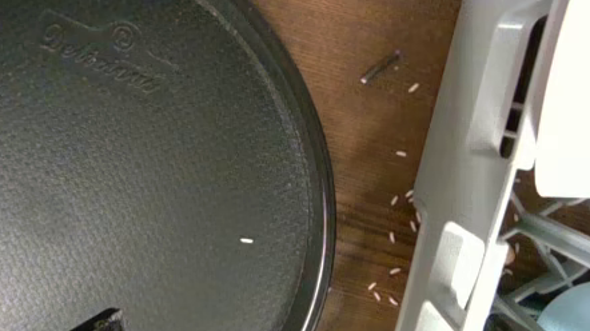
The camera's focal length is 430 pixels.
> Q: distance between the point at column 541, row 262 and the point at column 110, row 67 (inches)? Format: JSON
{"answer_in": 11.3}
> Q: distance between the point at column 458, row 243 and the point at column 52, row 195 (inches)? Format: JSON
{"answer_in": 9.5}
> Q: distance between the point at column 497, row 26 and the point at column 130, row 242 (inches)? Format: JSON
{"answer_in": 9.4}
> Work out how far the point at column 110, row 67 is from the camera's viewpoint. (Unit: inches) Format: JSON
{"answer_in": 10.3}
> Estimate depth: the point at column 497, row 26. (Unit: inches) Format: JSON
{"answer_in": 7.8}
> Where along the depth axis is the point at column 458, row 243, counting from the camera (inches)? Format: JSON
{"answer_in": 8.0}
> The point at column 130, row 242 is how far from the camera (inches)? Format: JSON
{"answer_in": 10.8}
